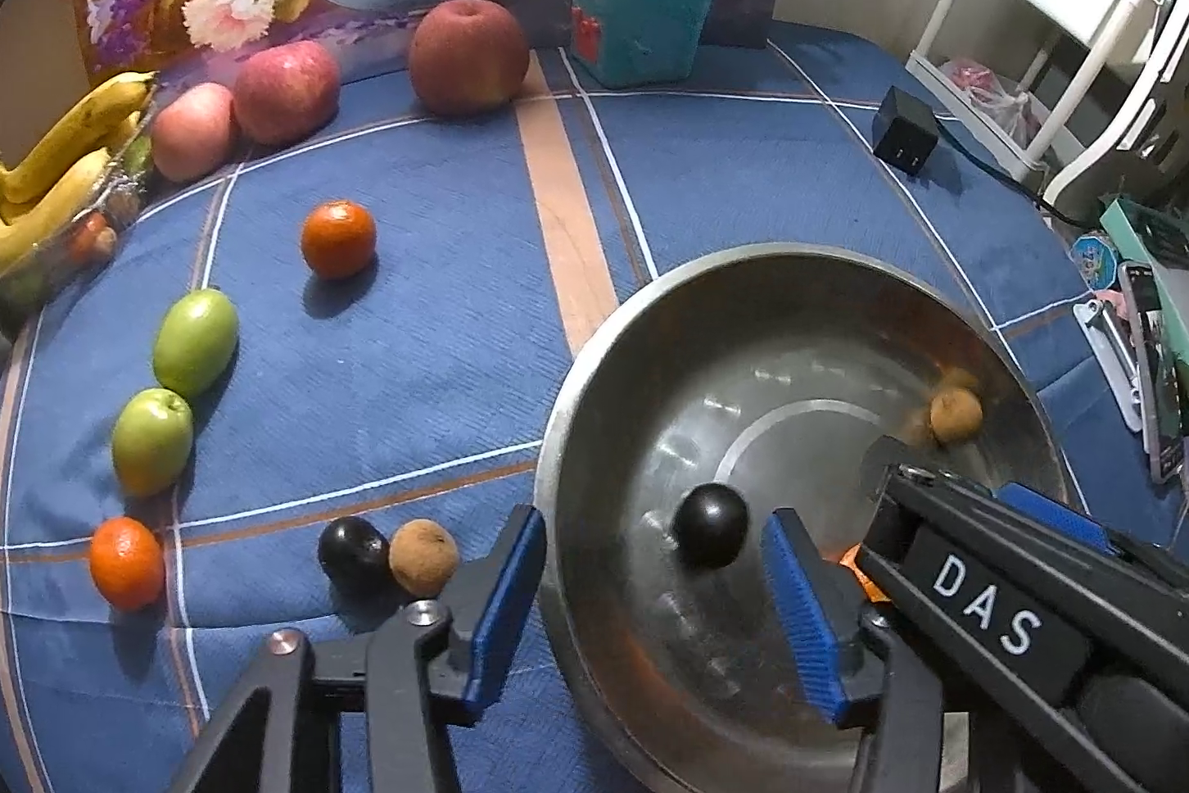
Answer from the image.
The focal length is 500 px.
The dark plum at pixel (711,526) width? ~0.027 metres
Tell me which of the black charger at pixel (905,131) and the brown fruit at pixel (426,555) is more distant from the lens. the black charger
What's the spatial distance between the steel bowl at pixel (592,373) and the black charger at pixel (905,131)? ~0.287 metres
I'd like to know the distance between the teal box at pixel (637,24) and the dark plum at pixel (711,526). ~0.287 metres
